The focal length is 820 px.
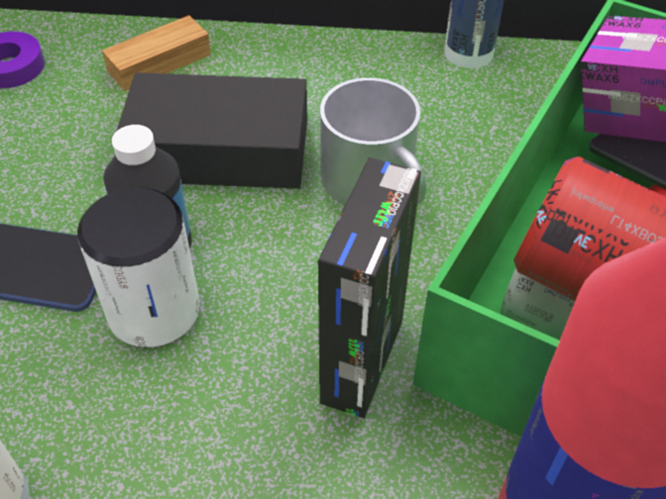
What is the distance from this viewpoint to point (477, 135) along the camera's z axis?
80.1 centimetres

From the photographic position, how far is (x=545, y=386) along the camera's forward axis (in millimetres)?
436

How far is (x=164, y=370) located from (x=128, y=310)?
0.06 meters

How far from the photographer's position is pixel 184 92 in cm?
76.0

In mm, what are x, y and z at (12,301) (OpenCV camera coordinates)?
(-261, 42, 671)

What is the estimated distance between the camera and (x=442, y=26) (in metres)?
0.96

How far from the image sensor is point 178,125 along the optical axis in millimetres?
732

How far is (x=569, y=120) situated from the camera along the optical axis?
792mm

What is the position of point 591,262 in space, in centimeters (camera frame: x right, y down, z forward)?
(15.9, 0.8, 50.7)

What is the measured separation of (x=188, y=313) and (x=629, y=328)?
371 mm

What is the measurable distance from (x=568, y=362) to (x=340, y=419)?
0.25m

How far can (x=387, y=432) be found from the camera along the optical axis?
0.60 m

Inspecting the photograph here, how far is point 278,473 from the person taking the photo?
0.58 m

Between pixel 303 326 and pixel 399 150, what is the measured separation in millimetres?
166

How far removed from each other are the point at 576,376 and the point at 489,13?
0.52m

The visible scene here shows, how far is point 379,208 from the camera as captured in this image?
0.51m

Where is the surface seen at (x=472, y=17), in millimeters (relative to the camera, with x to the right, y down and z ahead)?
(138, -231, 820)

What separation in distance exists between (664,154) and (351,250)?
33.7 centimetres
